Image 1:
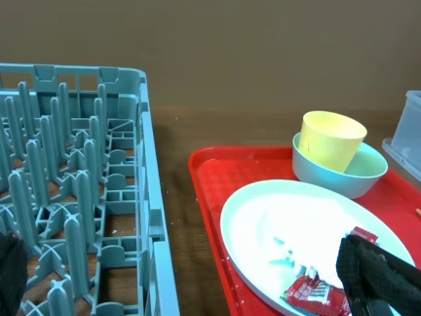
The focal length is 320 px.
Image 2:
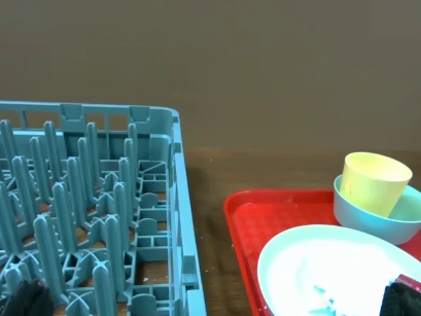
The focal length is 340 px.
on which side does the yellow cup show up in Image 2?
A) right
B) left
A
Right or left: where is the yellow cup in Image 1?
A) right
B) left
A
